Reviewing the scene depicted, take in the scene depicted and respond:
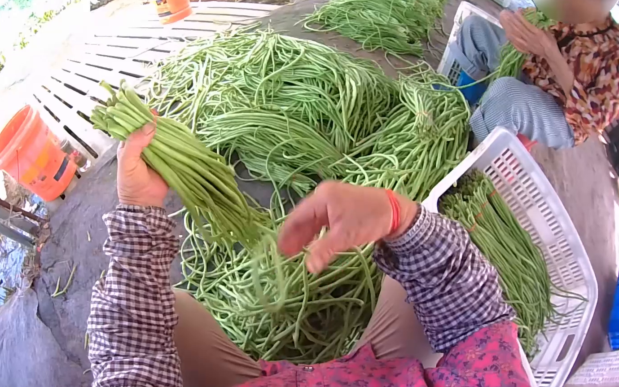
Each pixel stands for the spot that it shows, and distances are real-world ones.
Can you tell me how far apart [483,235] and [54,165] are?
1.51 metres

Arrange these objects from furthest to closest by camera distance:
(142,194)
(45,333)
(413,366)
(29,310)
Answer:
(29,310) > (45,333) > (142,194) > (413,366)

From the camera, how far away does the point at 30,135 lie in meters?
0.60

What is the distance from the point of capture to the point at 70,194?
2.719 ft

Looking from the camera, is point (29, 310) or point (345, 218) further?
point (29, 310)

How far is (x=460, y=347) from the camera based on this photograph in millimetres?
231

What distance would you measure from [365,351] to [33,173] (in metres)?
1.25

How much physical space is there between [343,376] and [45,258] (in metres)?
1.14

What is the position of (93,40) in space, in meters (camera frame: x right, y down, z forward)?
(-2.010, -1.570, 1.759)

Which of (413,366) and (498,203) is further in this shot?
(498,203)

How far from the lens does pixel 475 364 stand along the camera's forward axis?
0.638 ft

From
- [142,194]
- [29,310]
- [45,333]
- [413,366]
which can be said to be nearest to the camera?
[413,366]

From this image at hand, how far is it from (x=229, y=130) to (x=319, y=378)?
0.69 meters

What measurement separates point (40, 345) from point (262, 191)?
99.8 cm

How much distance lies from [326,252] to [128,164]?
0.22 metres

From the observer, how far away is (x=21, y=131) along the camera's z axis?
1.841ft

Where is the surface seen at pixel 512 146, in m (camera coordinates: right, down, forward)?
(0.571, -0.134, 0.605)

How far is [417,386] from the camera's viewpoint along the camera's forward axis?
199mm

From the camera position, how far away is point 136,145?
0.25 m

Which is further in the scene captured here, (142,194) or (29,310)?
(29,310)

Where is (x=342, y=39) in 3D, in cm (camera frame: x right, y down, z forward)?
(19.2, -76.6, 122.4)

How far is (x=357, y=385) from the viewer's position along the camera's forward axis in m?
0.24

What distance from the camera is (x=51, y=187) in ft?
2.53
